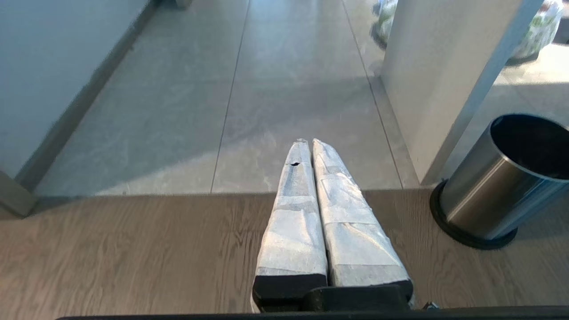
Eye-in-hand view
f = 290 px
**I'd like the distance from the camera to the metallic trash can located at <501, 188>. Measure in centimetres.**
Around 62.7 cm.

